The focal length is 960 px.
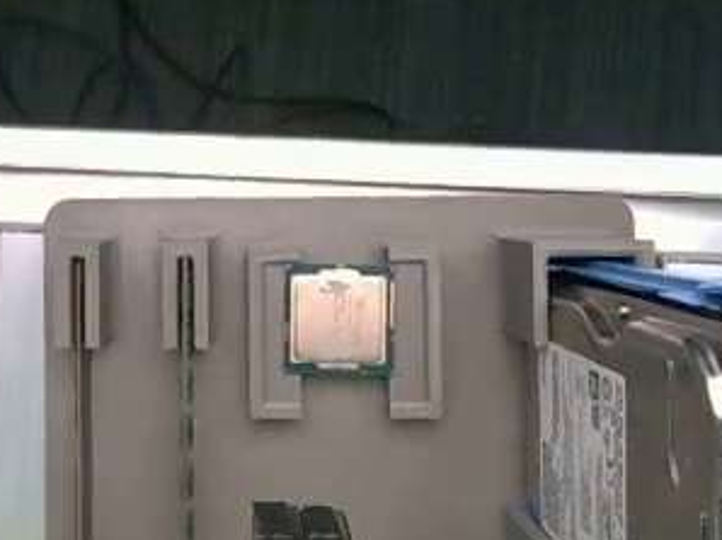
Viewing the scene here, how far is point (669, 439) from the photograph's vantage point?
0.740 ft

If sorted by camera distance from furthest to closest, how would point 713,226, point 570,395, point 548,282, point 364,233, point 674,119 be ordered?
point 674,119 > point 713,226 > point 364,233 > point 548,282 > point 570,395

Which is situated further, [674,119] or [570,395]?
[674,119]

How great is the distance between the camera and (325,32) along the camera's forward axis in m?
1.125

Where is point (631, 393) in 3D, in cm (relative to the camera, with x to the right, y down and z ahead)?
(6.5, 2.9, 24.6)

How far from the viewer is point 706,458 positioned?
0.690ft

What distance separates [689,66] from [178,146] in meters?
0.966

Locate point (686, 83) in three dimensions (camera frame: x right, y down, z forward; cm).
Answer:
(38.1, -22.2, 117.0)

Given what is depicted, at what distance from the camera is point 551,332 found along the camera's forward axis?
309mm

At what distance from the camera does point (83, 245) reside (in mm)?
306

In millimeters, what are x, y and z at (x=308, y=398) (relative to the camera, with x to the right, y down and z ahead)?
(-19, 44, 339)

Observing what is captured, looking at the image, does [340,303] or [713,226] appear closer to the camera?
[340,303]

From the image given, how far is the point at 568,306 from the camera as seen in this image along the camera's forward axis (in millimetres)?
294

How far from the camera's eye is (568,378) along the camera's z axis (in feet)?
0.966

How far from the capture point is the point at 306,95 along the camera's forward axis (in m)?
1.128

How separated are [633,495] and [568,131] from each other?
956mm

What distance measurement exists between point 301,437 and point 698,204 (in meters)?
0.163

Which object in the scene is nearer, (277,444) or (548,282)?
(548,282)

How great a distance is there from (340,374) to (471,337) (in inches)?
1.89

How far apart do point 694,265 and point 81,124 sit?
0.891 m

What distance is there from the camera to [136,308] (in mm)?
331

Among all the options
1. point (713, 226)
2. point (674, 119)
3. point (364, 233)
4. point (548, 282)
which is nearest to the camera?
point (548, 282)

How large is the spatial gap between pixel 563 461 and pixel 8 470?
0.623ft
